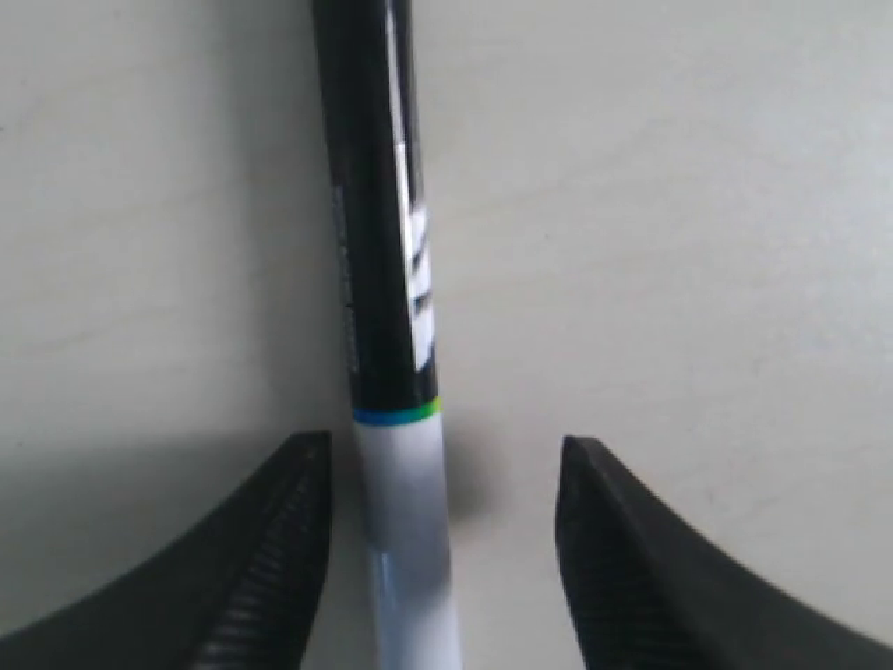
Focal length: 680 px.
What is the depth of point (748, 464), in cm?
13.6
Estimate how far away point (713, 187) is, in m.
0.12
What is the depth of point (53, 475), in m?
0.11
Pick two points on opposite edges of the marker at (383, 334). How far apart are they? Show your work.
Actual size ≈ 1.4 cm
Edge pixels: (346, 338), (432, 331)
Size in pixels = √((432 - 346)² + (338 - 331)²) = 86 px
